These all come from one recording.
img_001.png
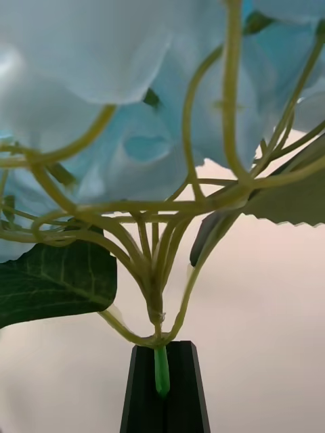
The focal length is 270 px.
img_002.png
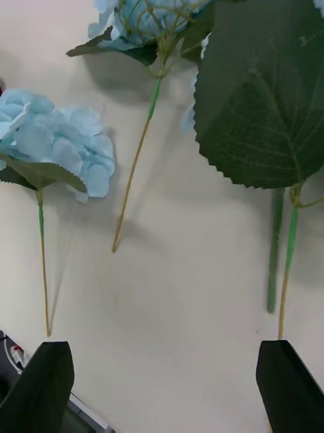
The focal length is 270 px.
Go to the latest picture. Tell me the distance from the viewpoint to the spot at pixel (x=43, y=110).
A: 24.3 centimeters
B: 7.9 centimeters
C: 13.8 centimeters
A
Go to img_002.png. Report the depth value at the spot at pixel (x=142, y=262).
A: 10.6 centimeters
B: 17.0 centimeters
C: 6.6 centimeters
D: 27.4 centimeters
D
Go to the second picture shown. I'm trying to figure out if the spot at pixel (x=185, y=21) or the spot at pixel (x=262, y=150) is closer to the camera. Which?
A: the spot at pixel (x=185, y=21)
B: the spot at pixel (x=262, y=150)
B
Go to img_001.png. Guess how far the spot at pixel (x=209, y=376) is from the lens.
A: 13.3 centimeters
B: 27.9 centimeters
B
